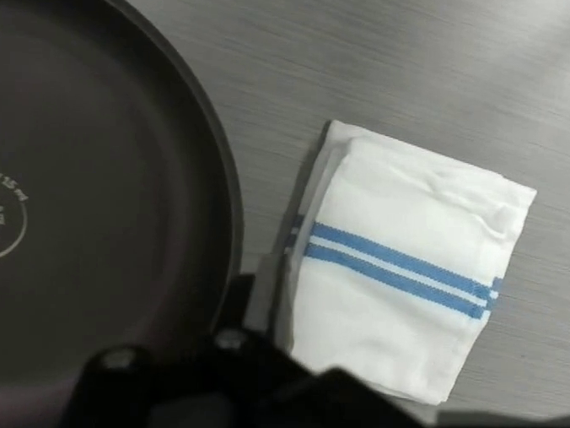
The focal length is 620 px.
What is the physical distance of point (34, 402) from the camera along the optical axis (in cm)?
42.7

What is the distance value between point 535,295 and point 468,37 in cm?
20.0

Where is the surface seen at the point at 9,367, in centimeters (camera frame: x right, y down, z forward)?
(-18.0, 10.1, 42.6)

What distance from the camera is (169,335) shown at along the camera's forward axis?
1.337ft

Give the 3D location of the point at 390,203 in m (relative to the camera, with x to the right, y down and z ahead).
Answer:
(0.072, -0.007, 0.417)

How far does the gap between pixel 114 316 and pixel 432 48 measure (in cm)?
27.8

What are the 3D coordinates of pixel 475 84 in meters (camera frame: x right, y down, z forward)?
(0.131, -0.089, 0.414)

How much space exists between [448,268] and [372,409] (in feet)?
1.17

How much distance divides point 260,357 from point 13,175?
333mm

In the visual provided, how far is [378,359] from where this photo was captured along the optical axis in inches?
17.20

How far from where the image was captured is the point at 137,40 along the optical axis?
35.9 cm

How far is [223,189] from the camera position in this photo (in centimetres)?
37.4

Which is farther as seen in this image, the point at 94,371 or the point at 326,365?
the point at 326,365

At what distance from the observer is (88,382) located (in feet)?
0.34

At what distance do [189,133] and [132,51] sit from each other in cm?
5.7

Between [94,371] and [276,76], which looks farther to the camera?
[276,76]

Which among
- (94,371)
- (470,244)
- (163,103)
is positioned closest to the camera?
(94,371)

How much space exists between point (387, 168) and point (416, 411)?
193 mm

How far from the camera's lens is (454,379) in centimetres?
46.1

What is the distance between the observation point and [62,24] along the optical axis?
377 millimetres

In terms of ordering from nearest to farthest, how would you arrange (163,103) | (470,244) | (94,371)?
(94,371) → (163,103) → (470,244)

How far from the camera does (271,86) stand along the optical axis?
402 millimetres
